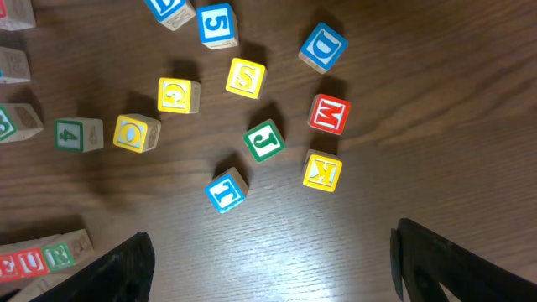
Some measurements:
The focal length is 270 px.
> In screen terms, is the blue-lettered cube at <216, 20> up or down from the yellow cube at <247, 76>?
Up.
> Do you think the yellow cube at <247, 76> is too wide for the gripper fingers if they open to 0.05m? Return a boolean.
False
